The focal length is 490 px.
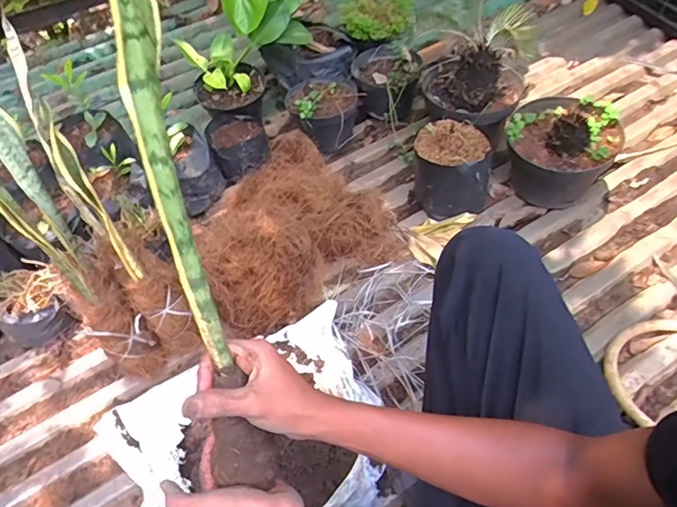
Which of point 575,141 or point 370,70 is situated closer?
point 575,141

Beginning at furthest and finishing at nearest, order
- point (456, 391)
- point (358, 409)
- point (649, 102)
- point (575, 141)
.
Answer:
point (649, 102), point (575, 141), point (456, 391), point (358, 409)

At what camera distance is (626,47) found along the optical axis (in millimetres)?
1284

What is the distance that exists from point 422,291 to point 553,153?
0.369 m

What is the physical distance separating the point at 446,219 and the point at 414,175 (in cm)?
13.3

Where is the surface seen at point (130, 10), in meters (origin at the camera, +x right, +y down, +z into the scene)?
(-0.139, -0.162, 0.327)

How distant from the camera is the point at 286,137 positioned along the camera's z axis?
1.146 meters

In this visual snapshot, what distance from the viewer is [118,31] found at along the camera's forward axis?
32.5 centimetres

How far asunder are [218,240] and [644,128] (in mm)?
988

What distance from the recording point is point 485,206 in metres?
1.019

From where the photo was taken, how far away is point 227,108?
3.843 ft

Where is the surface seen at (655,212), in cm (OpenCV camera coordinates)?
(64.6, -8.3, 100.0)

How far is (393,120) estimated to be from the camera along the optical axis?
3.753 ft

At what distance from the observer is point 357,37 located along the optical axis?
1240 millimetres

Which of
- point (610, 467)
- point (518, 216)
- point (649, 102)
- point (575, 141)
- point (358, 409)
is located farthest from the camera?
point (649, 102)

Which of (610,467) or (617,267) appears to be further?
(617,267)

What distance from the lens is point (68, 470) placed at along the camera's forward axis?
82.0 centimetres

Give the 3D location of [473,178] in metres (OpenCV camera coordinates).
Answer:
(0.266, -0.147, 0.963)

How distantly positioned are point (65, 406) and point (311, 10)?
4.253 feet

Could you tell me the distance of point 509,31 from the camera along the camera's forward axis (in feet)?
3.547

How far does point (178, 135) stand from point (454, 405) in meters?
0.829

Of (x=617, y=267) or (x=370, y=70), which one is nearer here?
(x=617, y=267)

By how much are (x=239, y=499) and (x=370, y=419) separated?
0.448ft
